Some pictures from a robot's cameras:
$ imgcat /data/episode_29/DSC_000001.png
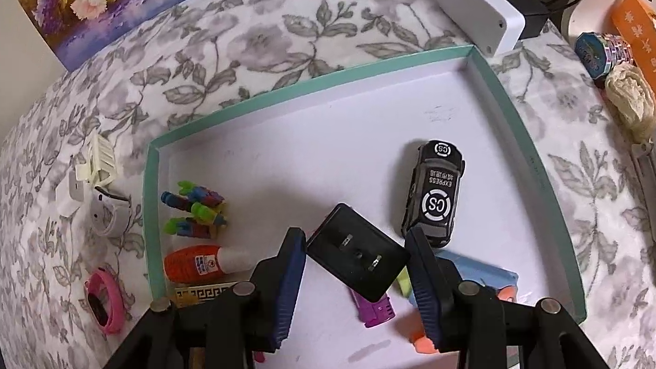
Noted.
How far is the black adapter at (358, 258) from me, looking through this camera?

0.113 metres

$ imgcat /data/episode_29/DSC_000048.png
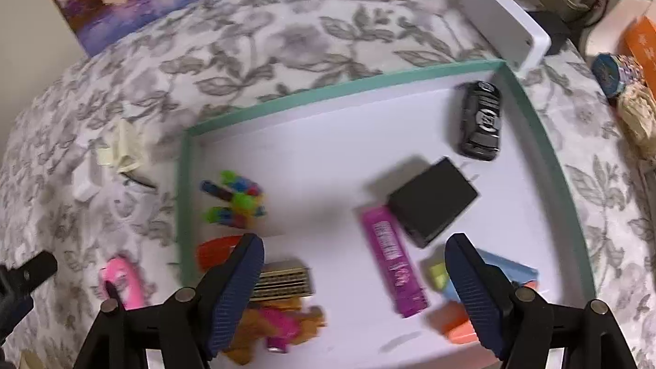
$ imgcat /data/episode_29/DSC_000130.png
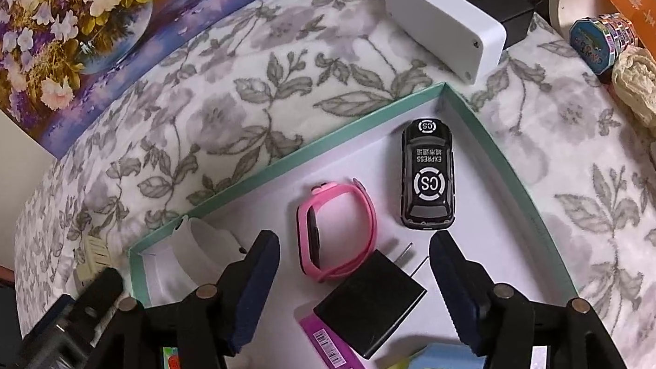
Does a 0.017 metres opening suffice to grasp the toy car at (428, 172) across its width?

no

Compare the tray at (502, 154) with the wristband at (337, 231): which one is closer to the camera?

the tray

